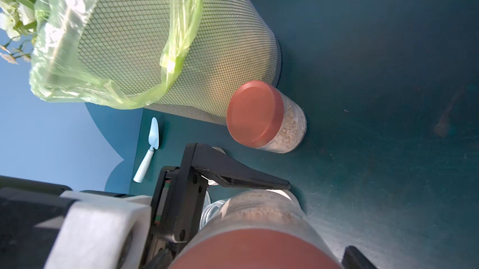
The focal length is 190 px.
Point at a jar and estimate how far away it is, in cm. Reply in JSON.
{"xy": [267, 124], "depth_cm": 22.9}
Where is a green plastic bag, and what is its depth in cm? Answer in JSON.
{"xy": [63, 81], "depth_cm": 16.4}
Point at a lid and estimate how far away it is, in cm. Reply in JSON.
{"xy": [255, 111], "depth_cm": 23.9}
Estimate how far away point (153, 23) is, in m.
0.17
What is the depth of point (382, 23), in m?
0.26
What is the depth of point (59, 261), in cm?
6.1
